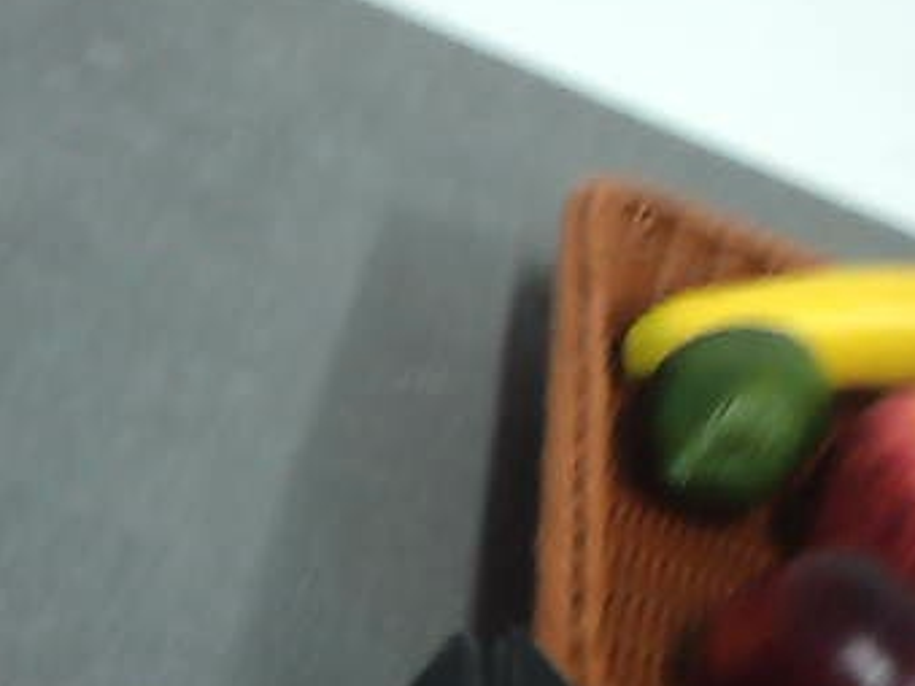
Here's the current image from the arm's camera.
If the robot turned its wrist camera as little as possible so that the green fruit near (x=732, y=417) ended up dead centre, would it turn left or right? Right.
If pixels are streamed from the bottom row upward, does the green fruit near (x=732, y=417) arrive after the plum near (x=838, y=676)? Yes.
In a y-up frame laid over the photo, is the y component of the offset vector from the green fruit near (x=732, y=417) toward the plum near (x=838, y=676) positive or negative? Negative.
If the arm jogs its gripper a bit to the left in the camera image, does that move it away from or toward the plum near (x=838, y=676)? Away from.
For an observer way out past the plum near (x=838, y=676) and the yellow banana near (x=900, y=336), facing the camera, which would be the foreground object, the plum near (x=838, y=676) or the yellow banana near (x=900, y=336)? The yellow banana.
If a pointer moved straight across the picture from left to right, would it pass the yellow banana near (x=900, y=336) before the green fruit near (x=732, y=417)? No.
